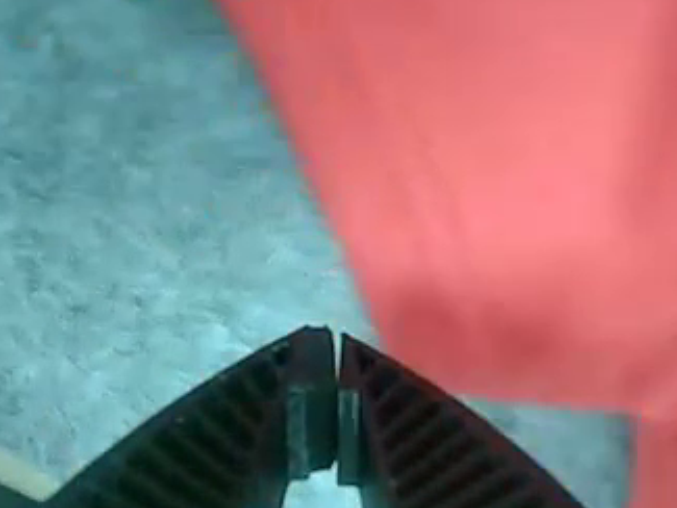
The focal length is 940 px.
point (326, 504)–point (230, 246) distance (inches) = 2
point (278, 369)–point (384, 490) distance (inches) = 1
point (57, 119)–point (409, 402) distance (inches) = 3
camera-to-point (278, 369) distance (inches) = 5
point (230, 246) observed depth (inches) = 6
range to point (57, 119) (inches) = 6
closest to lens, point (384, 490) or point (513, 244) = point (384, 490)
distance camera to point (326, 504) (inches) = 7
